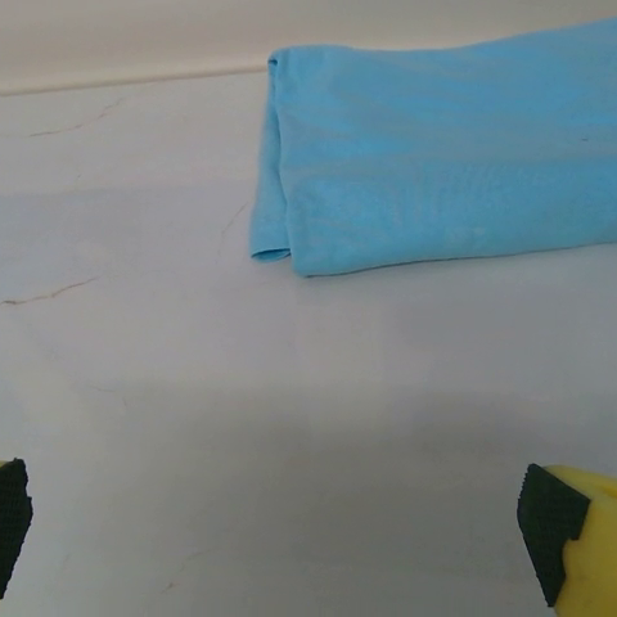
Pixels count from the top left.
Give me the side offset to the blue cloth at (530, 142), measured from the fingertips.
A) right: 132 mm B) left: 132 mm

A) right: 132 mm

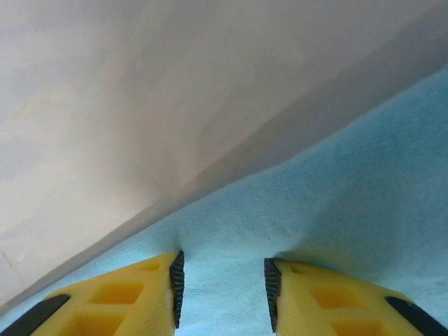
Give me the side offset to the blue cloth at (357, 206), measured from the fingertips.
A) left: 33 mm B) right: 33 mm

B) right: 33 mm

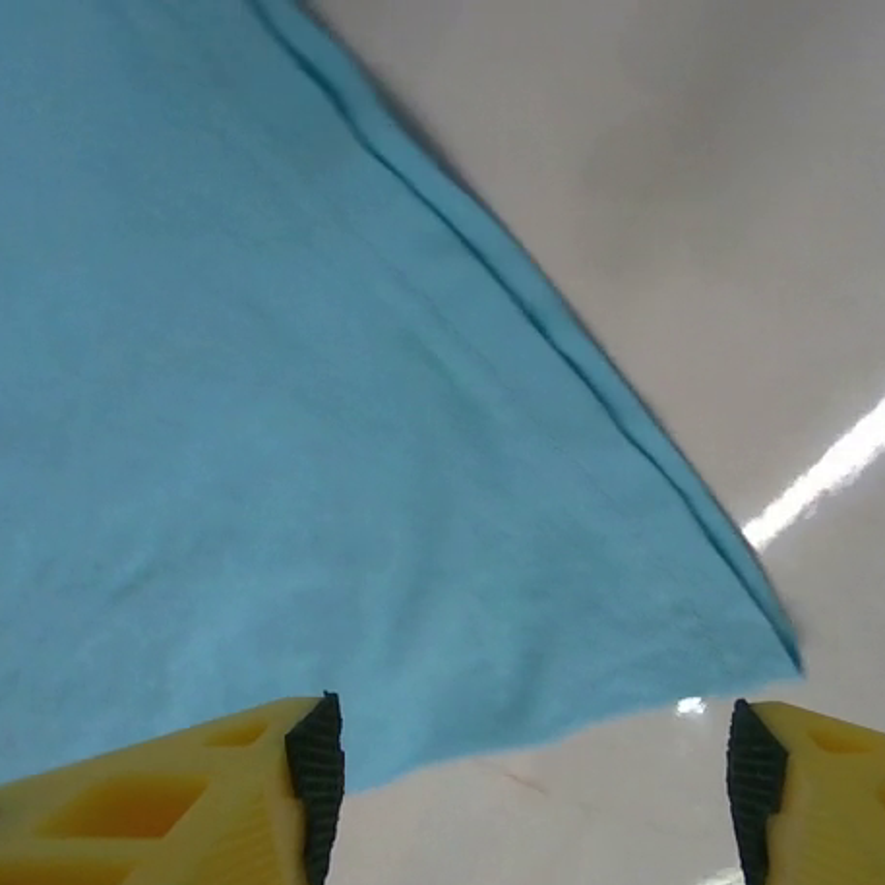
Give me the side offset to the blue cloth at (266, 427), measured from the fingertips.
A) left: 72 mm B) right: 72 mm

A) left: 72 mm

